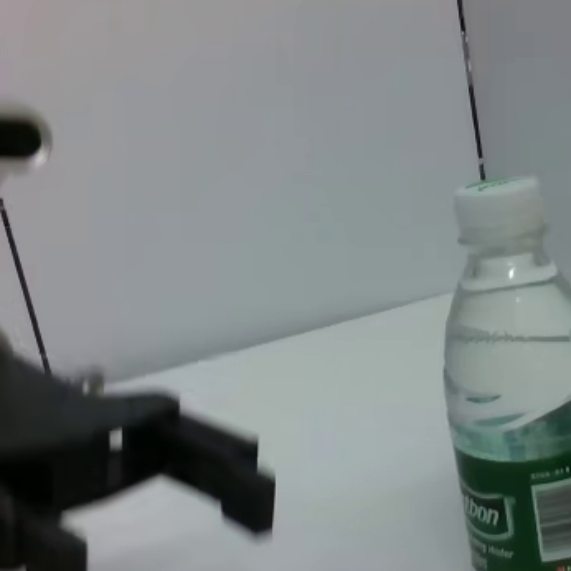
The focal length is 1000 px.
Which way should the bottle near 525,395 be pushed to move it toward the middle of the photo, right or left?
Answer: Left
For a close-range photo scan at the same distance, which of the bottle near 525,395 or the white cap near 499,210 would take fewer shots to cover completely?
Answer: The white cap
To photograph it on a seamless paper sweep, which of the white cap near 499,210 or the bottle near 525,395 would need the longer sheet?
Answer: The bottle
Rotating the picture 90 degrees counterclockwise, which would sit farther right, the bottle near 525,395 or the white cap near 499,210?
Answer: The bottle
If the gripper ignored the item closer to the image's top edge, which of the bottle near 525,395 or the white cap near 499,210 would it pick?
Answer: The bottle
